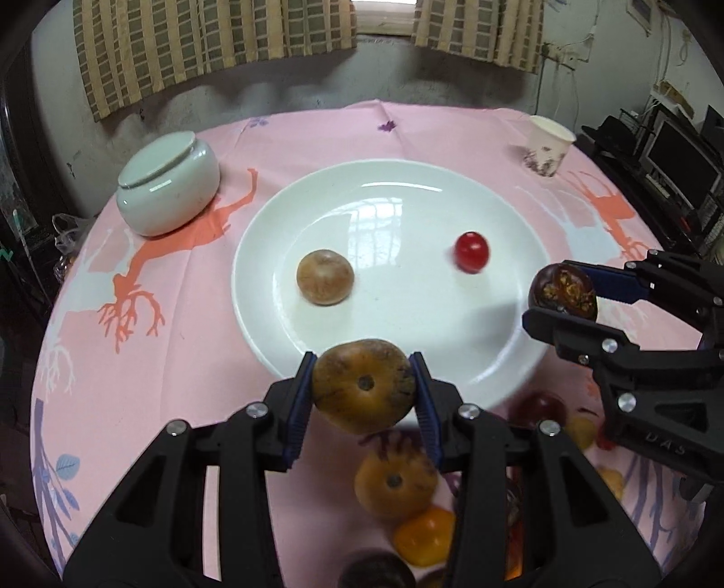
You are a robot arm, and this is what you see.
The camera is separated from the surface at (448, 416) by 8 cm.
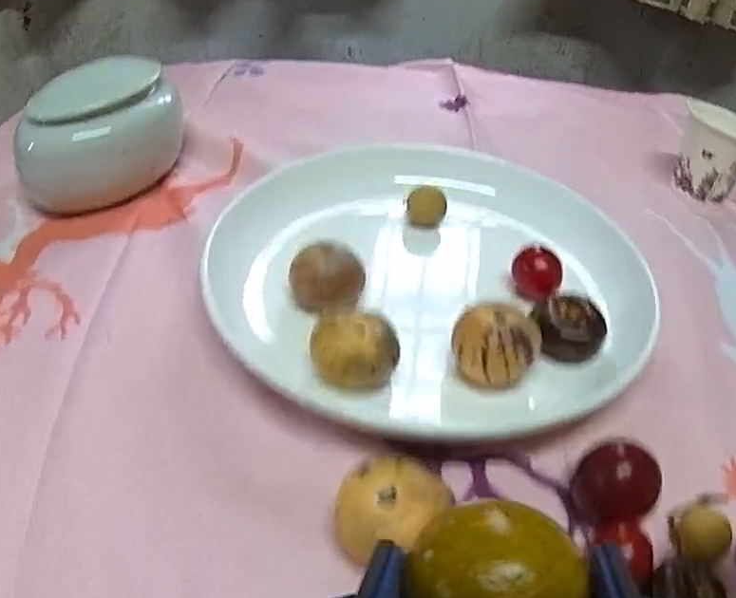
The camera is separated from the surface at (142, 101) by 39 cm.
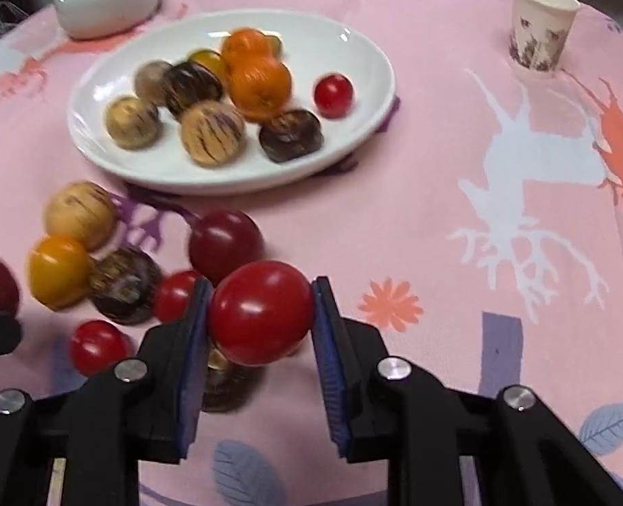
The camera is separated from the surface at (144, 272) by 20 cm.
